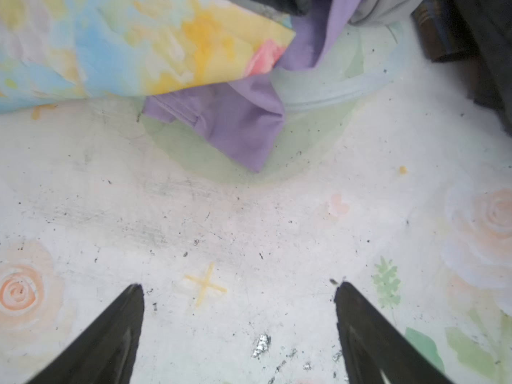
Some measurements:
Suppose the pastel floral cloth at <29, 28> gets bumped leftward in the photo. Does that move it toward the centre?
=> no
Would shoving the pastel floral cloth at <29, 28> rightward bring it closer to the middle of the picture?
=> yes
